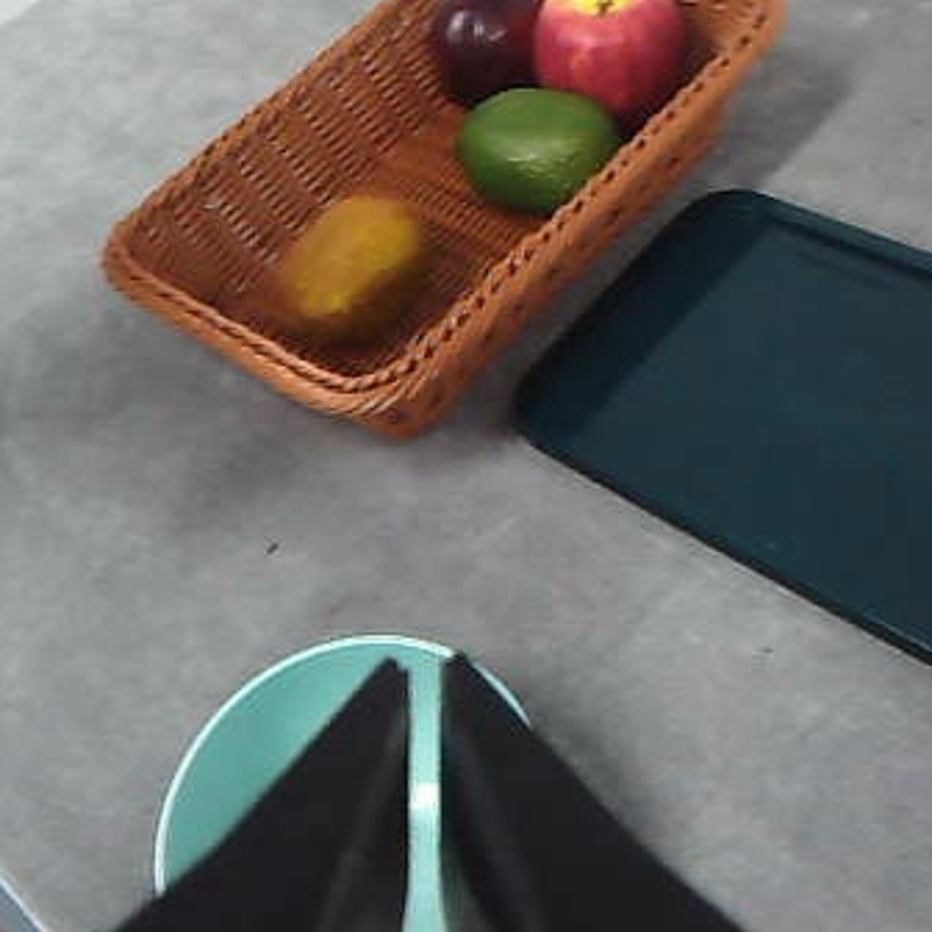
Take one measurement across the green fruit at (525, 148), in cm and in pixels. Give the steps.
Actual size ≈ 5.9 cm
Edge pixels: (481, 189), (581, 97)
Apparent size = √((581 − 481)² + (189 − 97)²) = 136 px
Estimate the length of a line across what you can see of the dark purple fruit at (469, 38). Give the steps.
Actual size ≈ 5.2 cm
Edge pixels: (430, 34), (532, 46)
Apparent size = √((532 − 430)² + (46 − 34)²) = 103 px
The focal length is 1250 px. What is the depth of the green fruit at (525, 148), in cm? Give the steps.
Distance = focal length × actual size / apparent size = 1250 × 5.9 / 136 = 54.2 cm
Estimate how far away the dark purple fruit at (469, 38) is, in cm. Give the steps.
Distance = focal length × actual size / apparent size = 1250 × 5.2 / 103 = 63.1 cm
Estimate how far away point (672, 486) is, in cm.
47.4
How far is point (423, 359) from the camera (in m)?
0.470
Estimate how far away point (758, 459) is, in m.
0.474
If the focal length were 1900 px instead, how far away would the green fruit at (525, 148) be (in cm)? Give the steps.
Distance = focal length × actual size / apparent size = 1900 × 5.9 / 136 = 82.4 cm
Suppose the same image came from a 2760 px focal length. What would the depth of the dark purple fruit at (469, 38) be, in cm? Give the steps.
Distance = focal length × actual size / apparent size = 2760 × 5.2 / 103 = 139.3 cm
